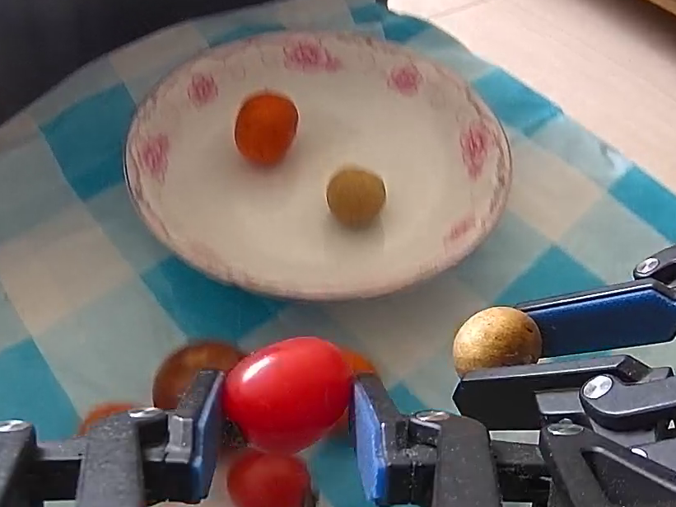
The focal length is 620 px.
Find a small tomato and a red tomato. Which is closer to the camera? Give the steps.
Small tomato: at (269, 486), depth ≈ 19.3 cm
Red tomato: at (288, 395), depth ≈ 13.7 cm
Comparison: 13.7 < 19.3
Closer: red tomato
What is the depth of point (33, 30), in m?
0.291
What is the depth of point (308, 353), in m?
0.144
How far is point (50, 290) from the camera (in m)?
0.269
